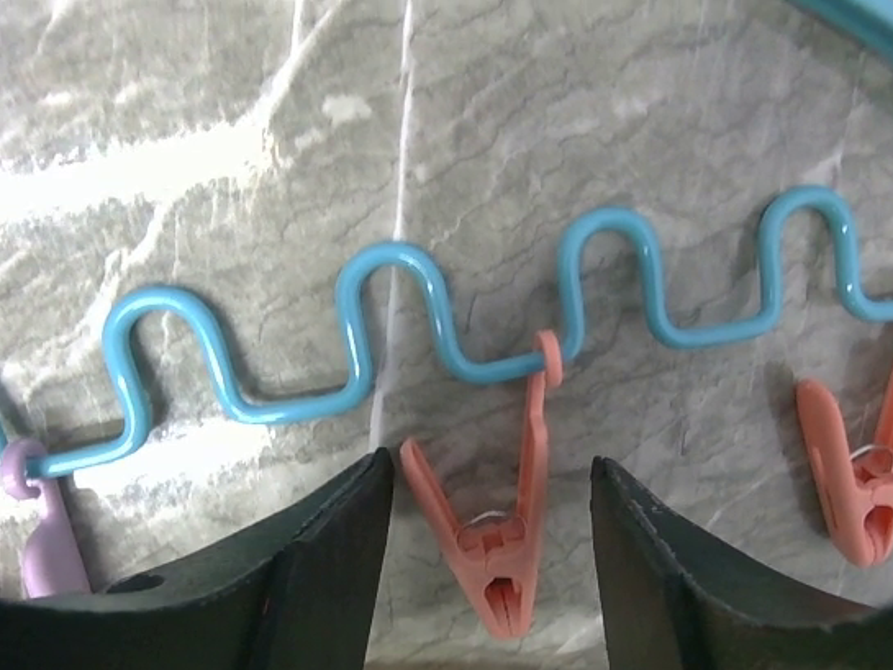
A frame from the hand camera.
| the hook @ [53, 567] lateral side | left |
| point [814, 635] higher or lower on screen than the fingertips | lower |
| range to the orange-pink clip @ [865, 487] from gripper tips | 4 inches |
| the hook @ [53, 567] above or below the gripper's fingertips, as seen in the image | below |
